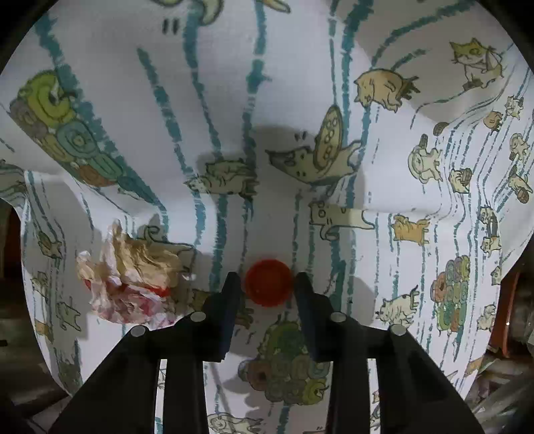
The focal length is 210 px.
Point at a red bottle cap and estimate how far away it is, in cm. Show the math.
Position in the image: (268, 282)
Edges: (268, 258), (268, 307)
Span in pixels = 307 - 258 = 49 px
Actual span: about 3.1 cm
Depth = focal length * actual span / span in pixels = 210 * 3.1 / 49 = 13.3 cm
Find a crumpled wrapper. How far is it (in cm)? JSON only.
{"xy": [130, 284], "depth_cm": 8.5}
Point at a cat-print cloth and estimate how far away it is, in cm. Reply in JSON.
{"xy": [300, 83], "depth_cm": 4.8}
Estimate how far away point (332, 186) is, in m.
0.10
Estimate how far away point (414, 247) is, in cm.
13.4
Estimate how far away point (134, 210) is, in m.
0.12
